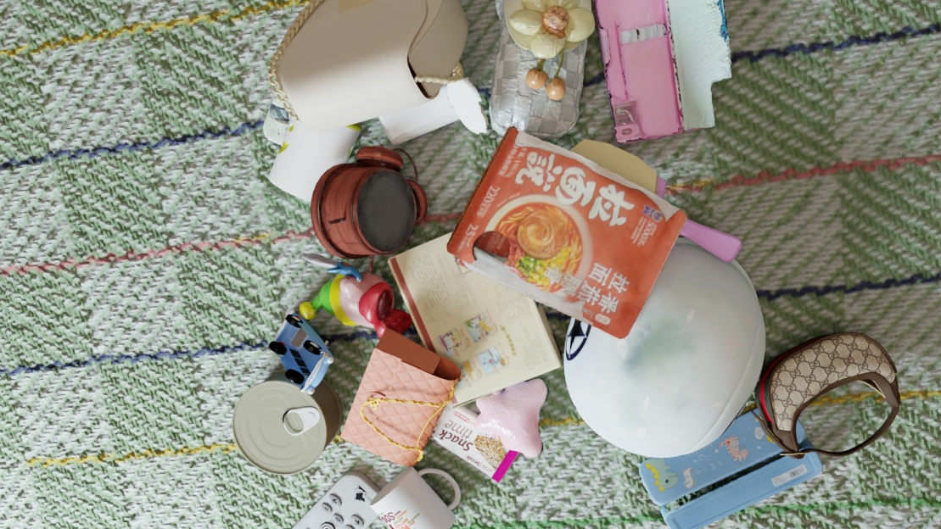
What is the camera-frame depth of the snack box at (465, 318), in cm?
98.2
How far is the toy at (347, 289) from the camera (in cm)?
98.3
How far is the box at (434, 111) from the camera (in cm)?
90.6
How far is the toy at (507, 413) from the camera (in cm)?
100.3
